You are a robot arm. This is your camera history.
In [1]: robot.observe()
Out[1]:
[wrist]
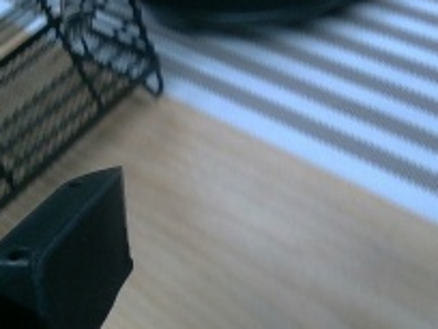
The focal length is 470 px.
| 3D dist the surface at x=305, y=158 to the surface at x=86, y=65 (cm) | 15.0 |
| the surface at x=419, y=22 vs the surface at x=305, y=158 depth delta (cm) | 4.5 |
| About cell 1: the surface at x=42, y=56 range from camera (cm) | 30.9 |
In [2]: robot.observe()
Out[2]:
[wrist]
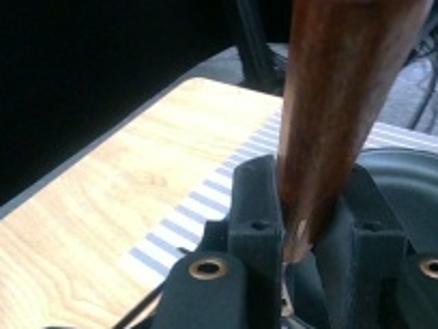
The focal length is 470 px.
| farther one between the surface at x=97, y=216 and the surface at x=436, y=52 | surface at x=436, y=52 |
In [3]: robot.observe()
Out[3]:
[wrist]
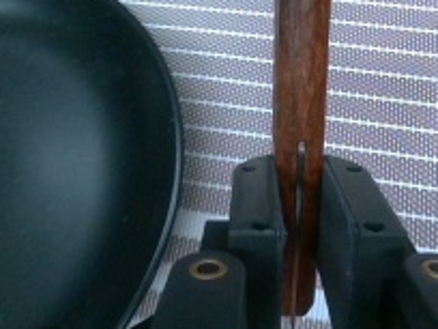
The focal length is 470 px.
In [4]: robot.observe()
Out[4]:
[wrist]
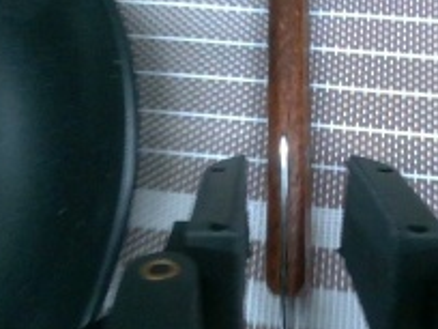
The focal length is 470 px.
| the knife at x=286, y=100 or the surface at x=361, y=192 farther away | knife at x=286, y=100 |
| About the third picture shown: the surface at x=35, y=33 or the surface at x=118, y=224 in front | surface at x=118, y=224 |
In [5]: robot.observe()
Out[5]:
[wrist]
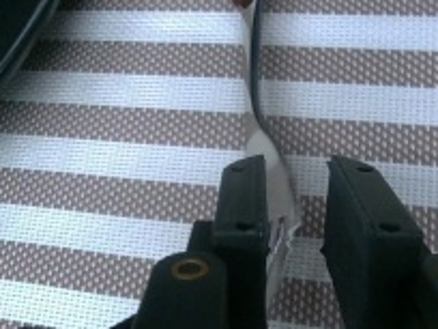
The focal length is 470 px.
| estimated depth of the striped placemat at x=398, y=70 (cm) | 13.1 |
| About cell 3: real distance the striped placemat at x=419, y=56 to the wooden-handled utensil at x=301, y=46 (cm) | 13.7 |
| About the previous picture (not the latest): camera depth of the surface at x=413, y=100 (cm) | 13.6 |
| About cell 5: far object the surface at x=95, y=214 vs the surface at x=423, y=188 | surface at x=95, y=214 |
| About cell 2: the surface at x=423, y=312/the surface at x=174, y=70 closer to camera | surface at x=423, y=312 |
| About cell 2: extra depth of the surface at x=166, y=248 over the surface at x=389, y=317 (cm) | 39.7 |
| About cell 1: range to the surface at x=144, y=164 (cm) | 25.0 |
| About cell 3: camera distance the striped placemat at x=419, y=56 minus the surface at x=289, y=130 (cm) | 10.7 |
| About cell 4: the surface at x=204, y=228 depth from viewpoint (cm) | 7.5 |
